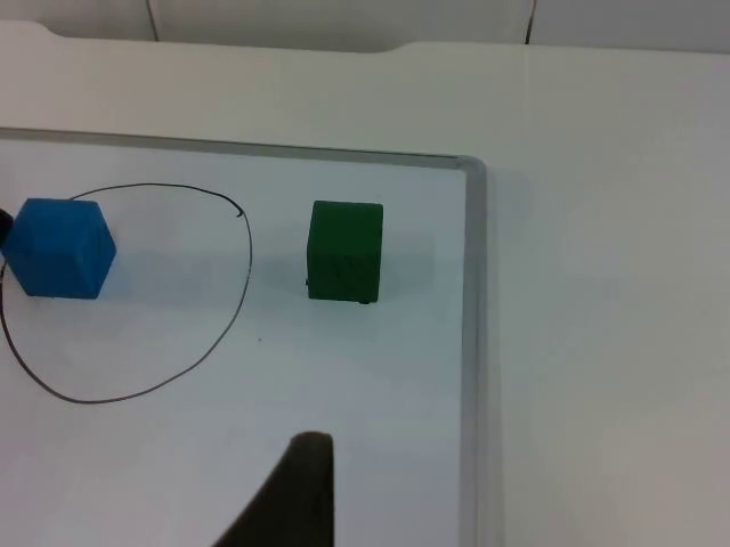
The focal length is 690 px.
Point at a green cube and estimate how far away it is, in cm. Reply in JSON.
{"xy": [346, 230], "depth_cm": 45.8}
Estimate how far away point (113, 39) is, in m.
0.778
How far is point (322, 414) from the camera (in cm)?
42.6
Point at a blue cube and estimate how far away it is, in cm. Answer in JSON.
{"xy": [59, 250], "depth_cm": 45.0}
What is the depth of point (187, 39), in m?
0.768
